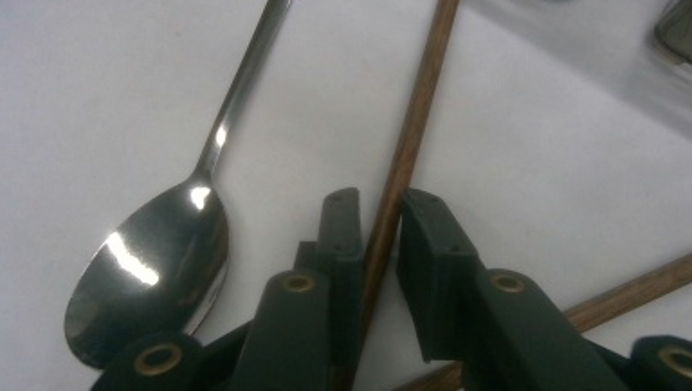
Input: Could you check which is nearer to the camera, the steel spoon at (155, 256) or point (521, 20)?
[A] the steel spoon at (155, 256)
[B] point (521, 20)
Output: [A] the steel spoon at (155, 256)
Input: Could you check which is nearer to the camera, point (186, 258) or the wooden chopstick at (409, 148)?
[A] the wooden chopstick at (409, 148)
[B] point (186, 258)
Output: [B] point (186, 258)
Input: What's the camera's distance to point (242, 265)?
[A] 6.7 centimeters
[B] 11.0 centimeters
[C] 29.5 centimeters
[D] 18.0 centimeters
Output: [B] 11.0 centimeters
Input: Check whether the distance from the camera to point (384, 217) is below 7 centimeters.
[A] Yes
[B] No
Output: [B] No
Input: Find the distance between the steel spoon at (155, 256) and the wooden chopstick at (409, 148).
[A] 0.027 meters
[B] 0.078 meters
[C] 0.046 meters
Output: [B] 0.078 meters
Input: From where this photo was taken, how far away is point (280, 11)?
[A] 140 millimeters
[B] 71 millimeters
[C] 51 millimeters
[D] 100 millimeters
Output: [A] 140 millimeters
